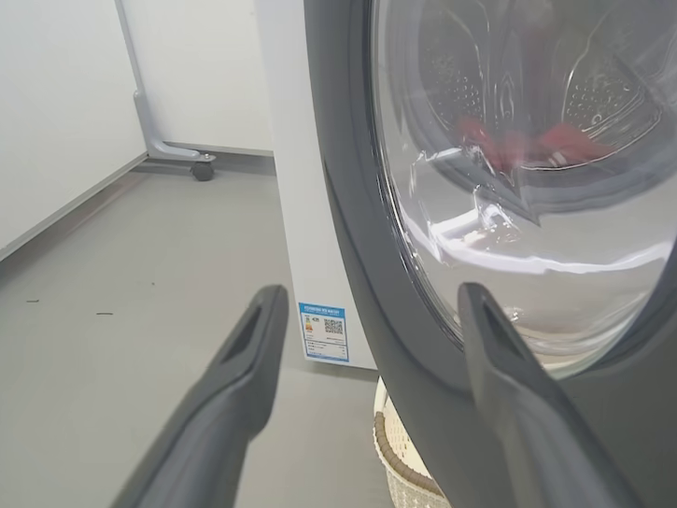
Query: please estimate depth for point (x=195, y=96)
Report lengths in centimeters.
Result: It's roughly 109.9 centimeters from the lens.
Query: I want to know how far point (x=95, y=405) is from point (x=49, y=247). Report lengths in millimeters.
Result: About 461 millimeters apart.
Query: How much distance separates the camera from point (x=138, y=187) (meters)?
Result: The depth is 1.134 meters.
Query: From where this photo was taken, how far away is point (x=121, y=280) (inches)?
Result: 33.6 inches or so.
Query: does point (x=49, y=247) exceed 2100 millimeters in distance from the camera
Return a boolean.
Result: false
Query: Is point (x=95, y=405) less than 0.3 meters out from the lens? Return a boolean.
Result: false
